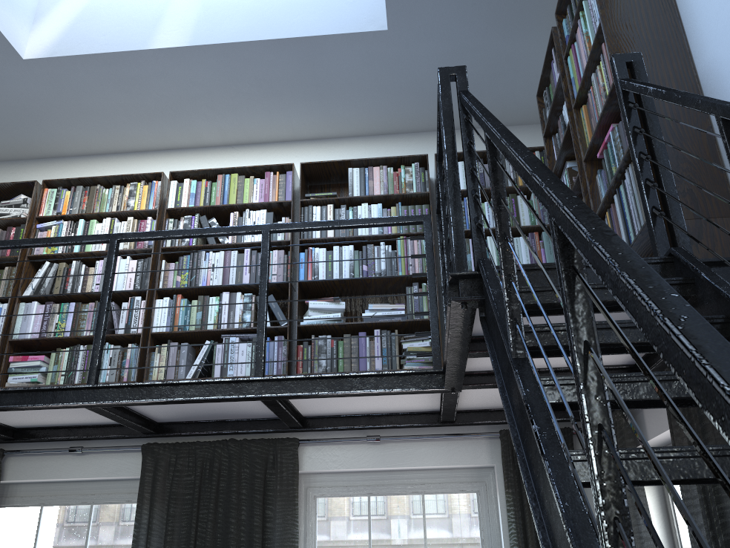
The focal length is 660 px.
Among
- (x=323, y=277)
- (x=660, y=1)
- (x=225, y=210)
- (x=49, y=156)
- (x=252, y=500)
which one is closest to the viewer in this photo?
(x=660, y=1)

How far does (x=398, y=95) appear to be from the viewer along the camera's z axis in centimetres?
435

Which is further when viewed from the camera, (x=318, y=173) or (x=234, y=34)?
(x=318, y=173)

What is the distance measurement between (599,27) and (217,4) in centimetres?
245

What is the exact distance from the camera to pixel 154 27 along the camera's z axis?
397 centimetres

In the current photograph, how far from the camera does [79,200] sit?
4.45m

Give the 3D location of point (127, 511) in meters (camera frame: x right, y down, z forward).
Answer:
(-1.44, 1.44, 4.03)

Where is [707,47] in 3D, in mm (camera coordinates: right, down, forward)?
(1188, -784, 2252)

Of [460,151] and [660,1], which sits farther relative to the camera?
[460,151]

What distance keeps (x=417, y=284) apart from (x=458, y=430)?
895 mm

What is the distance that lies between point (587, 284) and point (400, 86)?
144 inches

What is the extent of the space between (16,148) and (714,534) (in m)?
4.89

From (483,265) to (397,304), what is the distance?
2327 millimetres

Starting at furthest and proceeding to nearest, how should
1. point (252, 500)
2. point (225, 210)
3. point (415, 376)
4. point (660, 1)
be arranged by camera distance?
point (225, 210)
point (252, 500)
point (415, 376)
point (660, 1)

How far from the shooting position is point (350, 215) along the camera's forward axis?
422 cm

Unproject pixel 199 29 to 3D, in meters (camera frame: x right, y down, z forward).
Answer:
(-1.00, -1.48, 3.93)

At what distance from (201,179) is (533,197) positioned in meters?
2.24

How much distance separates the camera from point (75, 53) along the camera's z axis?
3.95m

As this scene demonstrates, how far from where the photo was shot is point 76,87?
4217 millimetres

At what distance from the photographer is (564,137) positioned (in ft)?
10.4

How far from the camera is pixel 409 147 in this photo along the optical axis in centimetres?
470

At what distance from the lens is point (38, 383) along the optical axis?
3.99 m

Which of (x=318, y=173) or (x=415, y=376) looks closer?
(x=415, y=376)
